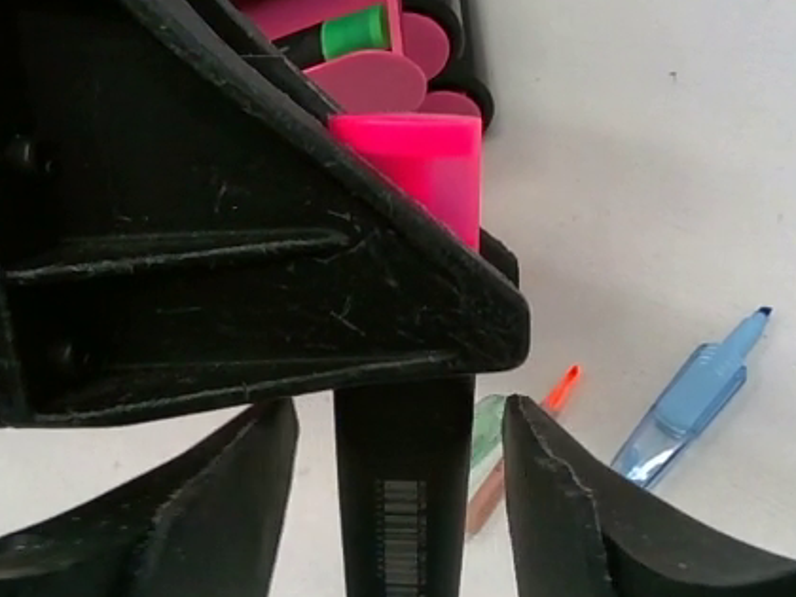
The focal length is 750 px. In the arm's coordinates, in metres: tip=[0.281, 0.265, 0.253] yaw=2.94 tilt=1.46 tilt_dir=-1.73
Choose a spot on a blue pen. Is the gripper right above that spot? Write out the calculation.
Blue pen: at (713, 372)
Going straight down, the gripper lands at: (397, 414)
Gap right in the image ≈ 0.068 m
Gap up in the image ≈ 0.107 m
Image right, in the arm's axes = (cos(yaw), sin(yaw)) = (cos(2.94), sin(2.94)) = (-0.980, 0.200)
Image up, in the arm's axes = (-sin(yaw), cos(yaw)) = (-0.200, -0.980)
Move = gap right × image right + gap up × image up = 0.068 × (-0.980, 0.200) + 0.107 × (-0.200, -0.980) = (-0.088, -0.091) m
New position = tip + move = (0.281, 0.265) + (-0.088, -0.091) = (0.193, 0.174) m
Distance to move = √((-0.088)² + (-0.091)²) = 0.127 m
Lined up (within 0.02 m)? 0.127 ≥ 0.02, so no
